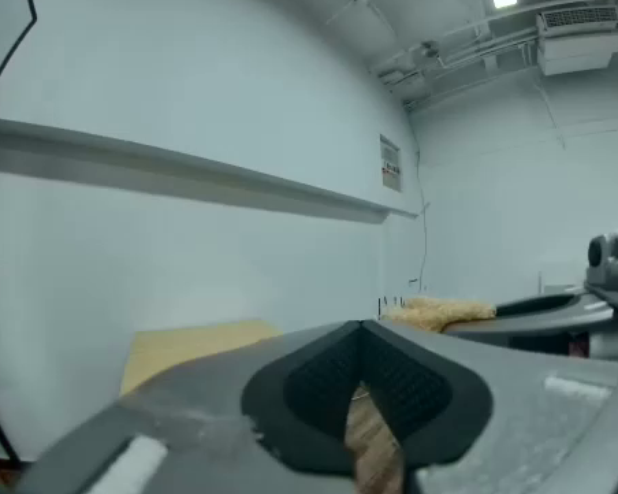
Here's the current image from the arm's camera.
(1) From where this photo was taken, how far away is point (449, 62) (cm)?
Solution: 126.5
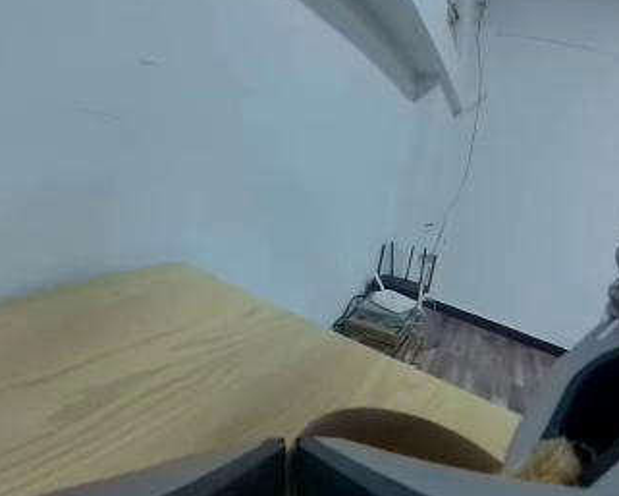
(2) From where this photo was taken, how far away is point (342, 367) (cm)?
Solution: 24.1
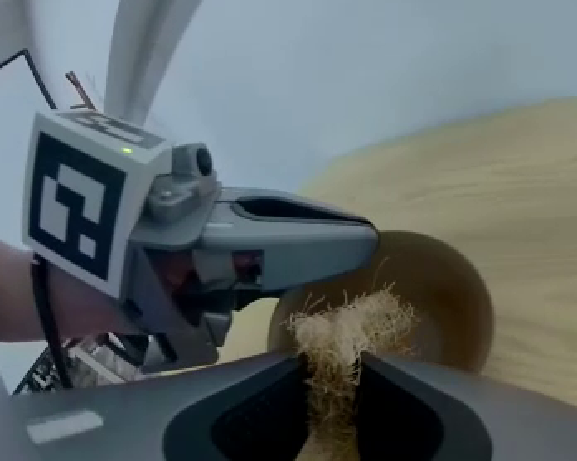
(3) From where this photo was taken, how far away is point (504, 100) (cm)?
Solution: 30.1
